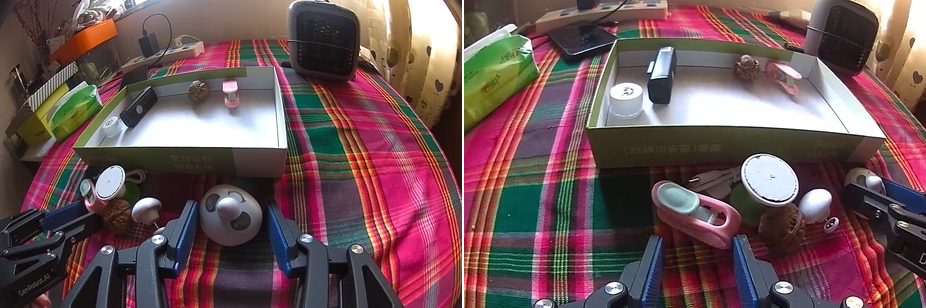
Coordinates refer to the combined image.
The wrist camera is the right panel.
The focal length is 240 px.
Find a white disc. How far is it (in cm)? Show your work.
Location: (770, 184)
Opposite edges: (747, 158), (791, 202)
Size in the image = √((791 - 747)² + (202 - 158)²) = 62 px
Actual size ≈ 3.4 cm
Distance from the camera = focal length · actual size / size in the image = 240 · 3.4 / 62 = 13.2 cm
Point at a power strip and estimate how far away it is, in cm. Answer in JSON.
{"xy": [605, 14], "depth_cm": 32.5}
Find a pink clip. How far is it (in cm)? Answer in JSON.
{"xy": [698, 214], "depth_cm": 12.3}
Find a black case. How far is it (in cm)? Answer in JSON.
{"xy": [662, 75], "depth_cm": 18.0}
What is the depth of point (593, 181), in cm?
14.7
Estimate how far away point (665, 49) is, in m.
0.211
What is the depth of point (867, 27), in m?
0.241
